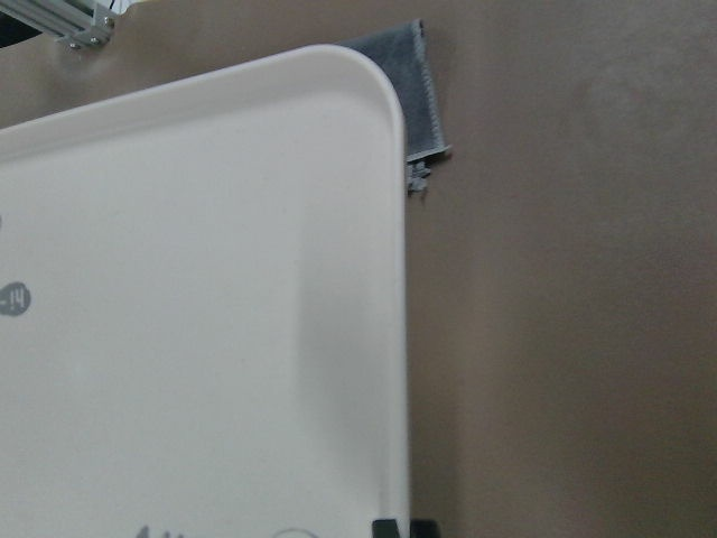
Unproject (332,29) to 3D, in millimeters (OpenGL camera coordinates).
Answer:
(-23, 200, -436)

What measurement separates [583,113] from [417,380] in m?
0.21

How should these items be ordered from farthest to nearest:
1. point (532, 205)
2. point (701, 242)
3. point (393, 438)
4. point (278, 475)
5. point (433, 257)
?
point (433, 257), point (532, 205), point (701, 242), point (278, 475), point (393, 438)

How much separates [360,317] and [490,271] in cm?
17.9

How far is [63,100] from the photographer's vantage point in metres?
0.60

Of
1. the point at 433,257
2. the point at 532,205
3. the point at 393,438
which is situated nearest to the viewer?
the point at 393,438

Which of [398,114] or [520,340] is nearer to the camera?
[398,114]

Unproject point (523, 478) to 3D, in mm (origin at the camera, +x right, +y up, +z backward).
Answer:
(105, -135, -333)

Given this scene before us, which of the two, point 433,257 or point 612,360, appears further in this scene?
point 433,257

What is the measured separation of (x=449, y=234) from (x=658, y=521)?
21.4 centimetres

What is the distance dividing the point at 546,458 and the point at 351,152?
9.39 inches

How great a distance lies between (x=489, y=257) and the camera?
0.36m

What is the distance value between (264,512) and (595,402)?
8.53 inches

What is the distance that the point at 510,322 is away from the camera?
0.35 metres

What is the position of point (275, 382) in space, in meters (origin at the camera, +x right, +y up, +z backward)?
(-0.034, -0.047, -0.209)

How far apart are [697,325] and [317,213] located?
23.7cm

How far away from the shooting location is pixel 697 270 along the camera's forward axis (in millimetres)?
301

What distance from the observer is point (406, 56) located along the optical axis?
0.39 metres

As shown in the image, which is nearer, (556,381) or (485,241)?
(556,381)

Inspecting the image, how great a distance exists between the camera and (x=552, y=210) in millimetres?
342

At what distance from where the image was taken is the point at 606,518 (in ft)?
1.01

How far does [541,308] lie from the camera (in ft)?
1.11

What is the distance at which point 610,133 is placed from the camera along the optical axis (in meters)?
0.33
